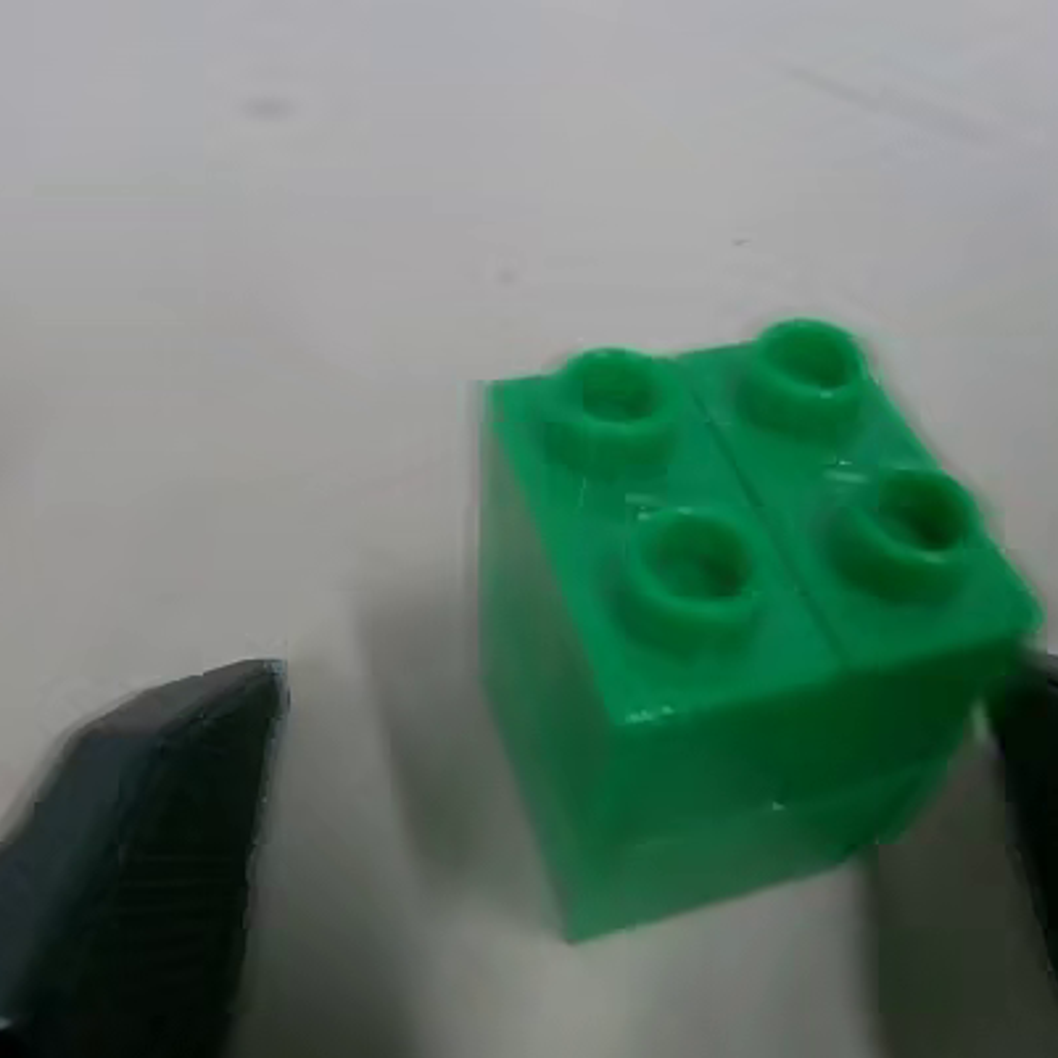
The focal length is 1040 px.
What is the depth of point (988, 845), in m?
0.10
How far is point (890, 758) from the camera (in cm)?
8.1
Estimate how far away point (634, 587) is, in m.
0.07
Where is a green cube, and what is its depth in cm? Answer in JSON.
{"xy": [755, 618], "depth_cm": 7.0}
